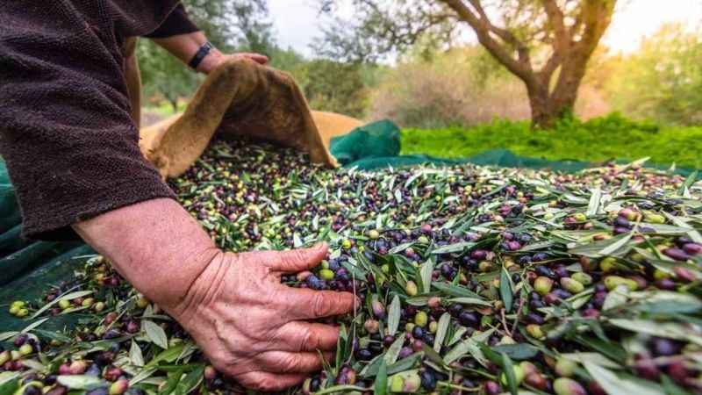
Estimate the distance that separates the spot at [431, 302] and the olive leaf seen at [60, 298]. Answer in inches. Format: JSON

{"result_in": 12.6}

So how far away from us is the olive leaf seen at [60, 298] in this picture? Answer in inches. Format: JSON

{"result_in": 14.1}

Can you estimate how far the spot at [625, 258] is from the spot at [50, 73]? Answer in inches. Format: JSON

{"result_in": 15.0}

